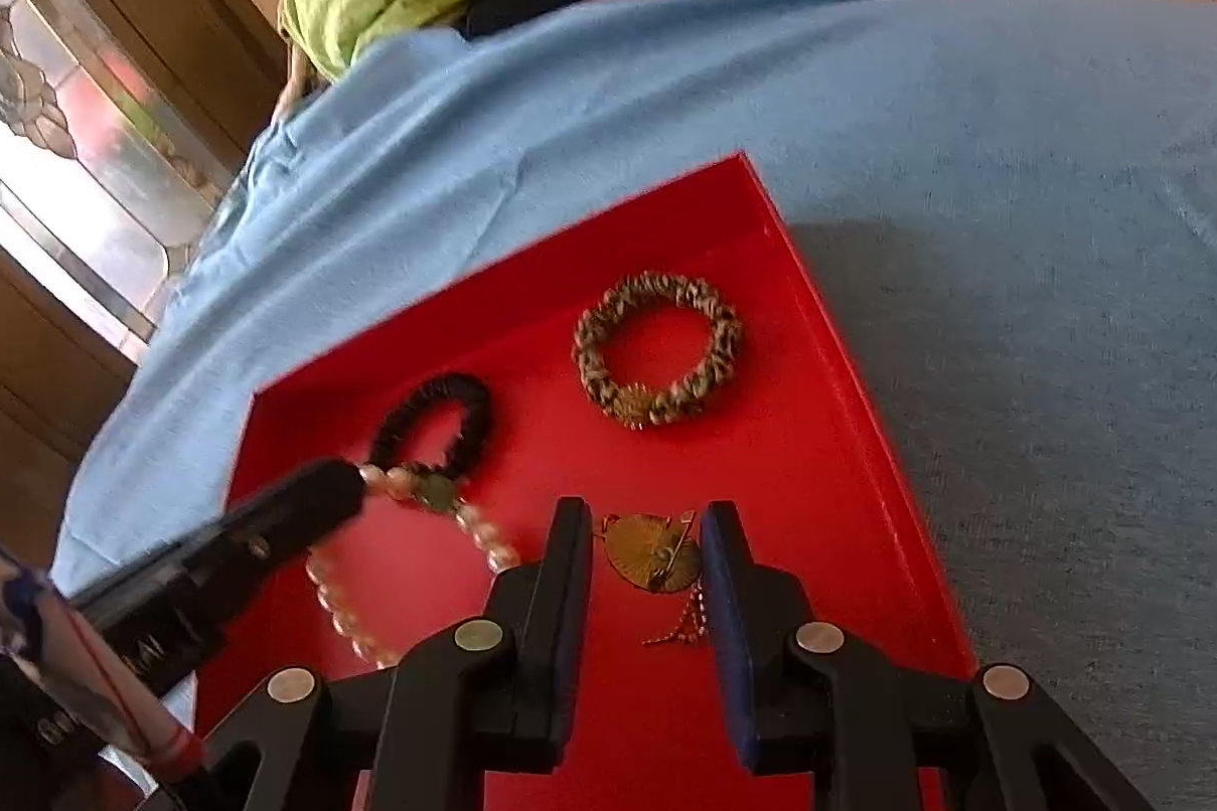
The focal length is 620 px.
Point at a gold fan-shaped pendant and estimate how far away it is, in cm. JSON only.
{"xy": [652, 554], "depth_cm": 12.7}
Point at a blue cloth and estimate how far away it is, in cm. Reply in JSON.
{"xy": [1133, 260], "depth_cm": 14.7}
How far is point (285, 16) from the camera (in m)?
0.543
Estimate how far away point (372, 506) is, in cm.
21.8
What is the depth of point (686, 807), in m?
0.118
